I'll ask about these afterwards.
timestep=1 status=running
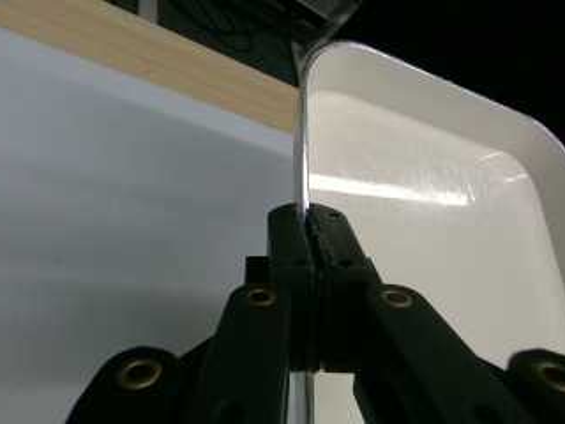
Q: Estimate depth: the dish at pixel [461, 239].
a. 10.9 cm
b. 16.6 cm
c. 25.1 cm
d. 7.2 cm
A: b
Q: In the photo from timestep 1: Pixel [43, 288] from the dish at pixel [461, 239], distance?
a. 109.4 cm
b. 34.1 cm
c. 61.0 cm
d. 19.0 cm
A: d
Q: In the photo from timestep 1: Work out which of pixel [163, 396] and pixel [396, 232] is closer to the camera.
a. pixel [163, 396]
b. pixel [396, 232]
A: a
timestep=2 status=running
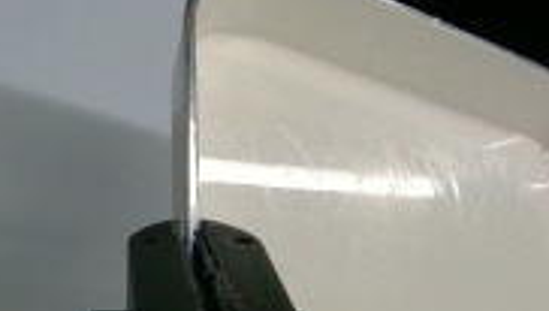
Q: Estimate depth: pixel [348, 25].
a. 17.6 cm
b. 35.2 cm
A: a
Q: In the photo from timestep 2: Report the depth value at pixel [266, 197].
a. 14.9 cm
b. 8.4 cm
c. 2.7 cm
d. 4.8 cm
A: a
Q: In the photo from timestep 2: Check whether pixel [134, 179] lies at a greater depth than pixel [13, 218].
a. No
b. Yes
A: b
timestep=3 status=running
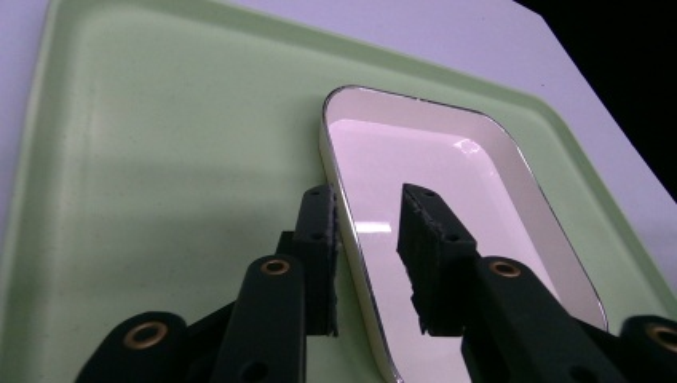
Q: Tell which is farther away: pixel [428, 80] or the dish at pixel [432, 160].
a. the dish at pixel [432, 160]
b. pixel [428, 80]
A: b
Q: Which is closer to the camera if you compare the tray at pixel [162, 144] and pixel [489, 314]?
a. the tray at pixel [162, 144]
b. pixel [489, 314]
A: b
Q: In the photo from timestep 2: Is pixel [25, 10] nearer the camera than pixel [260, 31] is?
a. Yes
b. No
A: b
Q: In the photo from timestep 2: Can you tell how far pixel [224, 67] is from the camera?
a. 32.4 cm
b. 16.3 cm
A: b
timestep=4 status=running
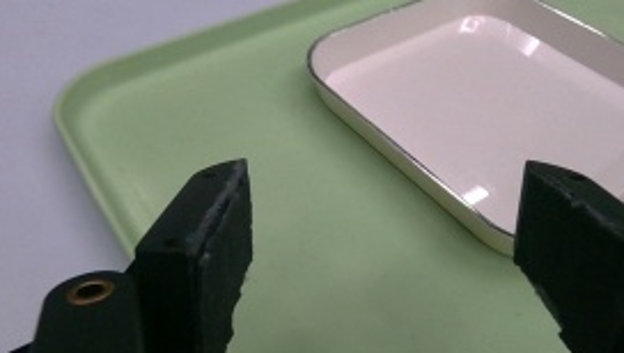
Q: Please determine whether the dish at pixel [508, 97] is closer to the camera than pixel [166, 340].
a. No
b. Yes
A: a
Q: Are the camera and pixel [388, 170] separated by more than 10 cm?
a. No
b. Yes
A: b
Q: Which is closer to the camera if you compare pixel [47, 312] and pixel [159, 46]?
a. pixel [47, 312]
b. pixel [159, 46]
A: a
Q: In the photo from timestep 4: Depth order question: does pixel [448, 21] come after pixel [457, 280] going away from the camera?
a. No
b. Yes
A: b
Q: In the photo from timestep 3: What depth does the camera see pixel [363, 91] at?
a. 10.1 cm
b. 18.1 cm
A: b
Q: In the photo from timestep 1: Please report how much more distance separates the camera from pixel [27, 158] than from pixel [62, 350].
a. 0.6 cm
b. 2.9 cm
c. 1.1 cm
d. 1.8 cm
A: b
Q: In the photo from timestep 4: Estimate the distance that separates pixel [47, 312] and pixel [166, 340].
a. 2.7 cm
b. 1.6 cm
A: b
